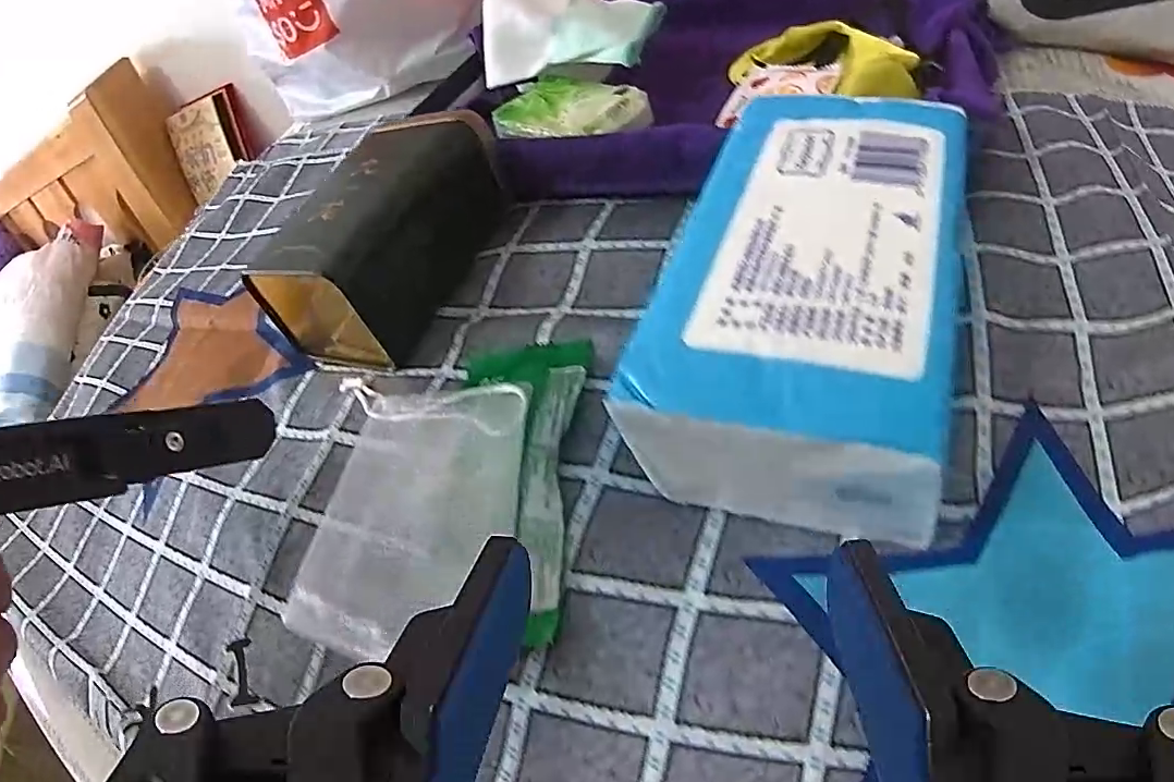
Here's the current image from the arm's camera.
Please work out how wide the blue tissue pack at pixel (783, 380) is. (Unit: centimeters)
Around 8.6 centimeters.
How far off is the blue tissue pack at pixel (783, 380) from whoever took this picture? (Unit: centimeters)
Around 16.6 centimeters.
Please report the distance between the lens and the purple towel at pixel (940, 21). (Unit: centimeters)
Around 33.6 centimeters.
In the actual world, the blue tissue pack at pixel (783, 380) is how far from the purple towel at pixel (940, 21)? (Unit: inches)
Around 11.9 inches.
